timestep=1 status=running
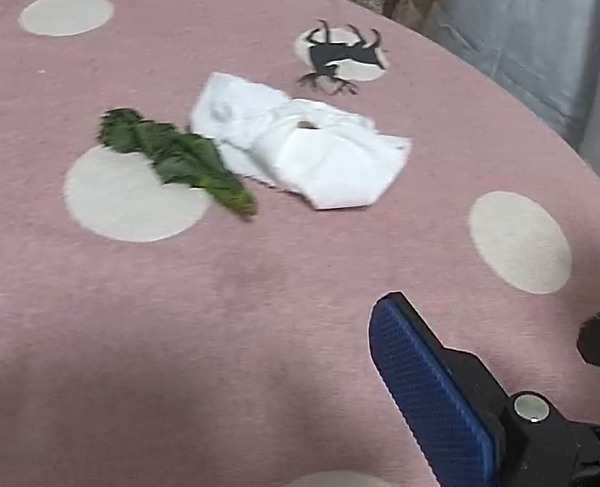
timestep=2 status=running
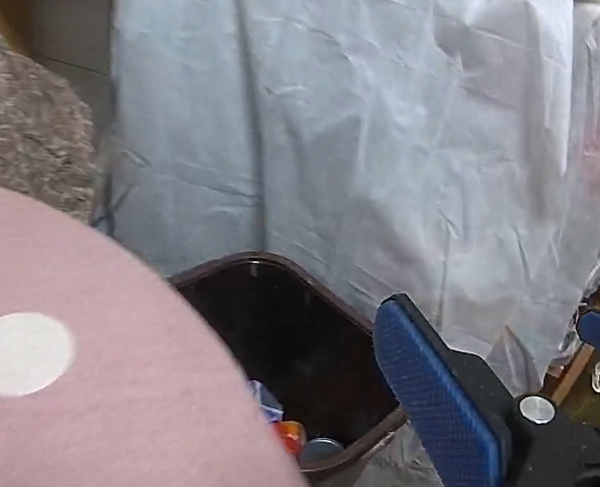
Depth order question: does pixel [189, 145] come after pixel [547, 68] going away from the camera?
yes
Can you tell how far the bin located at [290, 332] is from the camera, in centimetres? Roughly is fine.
I'd estimate 68 centimeters.
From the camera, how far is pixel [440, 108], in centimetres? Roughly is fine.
52 centimeters.
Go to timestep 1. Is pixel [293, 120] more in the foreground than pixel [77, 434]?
no
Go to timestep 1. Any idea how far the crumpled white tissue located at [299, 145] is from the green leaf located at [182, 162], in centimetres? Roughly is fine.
About 6 centimeters, straight-line.
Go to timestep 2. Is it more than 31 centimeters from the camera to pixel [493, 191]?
yes
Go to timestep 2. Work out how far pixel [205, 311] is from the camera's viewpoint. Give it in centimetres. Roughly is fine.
It's roughly 65 centimeters from the lens.
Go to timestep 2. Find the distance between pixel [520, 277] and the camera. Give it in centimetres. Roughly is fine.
The camera is 50 centimeters from pixel [520, 277].
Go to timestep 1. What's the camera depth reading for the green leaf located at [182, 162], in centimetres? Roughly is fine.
The depth is 24 centimeters.
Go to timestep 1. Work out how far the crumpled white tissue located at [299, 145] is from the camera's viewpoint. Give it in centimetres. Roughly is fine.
I'd say 24 centimeters.
